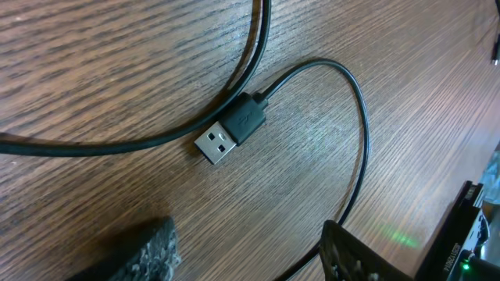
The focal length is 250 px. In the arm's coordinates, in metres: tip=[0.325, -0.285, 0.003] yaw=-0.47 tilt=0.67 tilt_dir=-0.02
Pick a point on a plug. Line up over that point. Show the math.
Plug: pixel (244, 117)
Going straight down, the gripper lands at: (220, 210)
Gap right in the image ≈ 0.007 m
Gap up in the image ≈ 0.042 m
Image right, in the arm's axes = (cos(yaw), sin(yaw)) = (cos(-0.47), sin(-0.47)) = (0.892, -0.453)
Image up, in the arm's axes = (-sin(yaw), cos(yaw)) = (0.453, 0.892)
Move = gap right · image right + gap up · image up = 0.007 · (0.892, -0.453) + 0.042 · (0.453, 0.892) = (0.025, 0.034) m
Target = tip + move = (0.325, -0.285) + (0.025, 0.034) = (0.350, -0.251) m
Distance to move = √(0.025² + 0.034²) = 0.042 m
Lined up already (within 0.02 m)? 0.042 ≥ 0.02, so no
